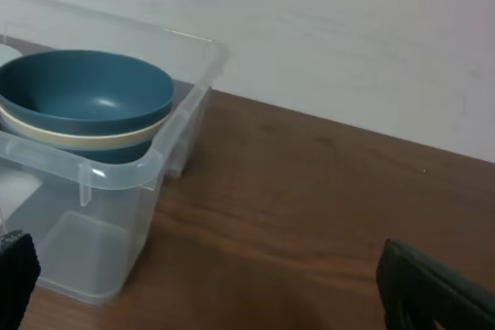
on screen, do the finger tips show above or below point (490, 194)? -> below
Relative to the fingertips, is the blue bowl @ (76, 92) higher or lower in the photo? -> higher
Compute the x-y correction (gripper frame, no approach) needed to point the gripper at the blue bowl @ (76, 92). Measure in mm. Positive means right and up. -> [-146, -55]
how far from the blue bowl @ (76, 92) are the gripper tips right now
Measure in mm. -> 356
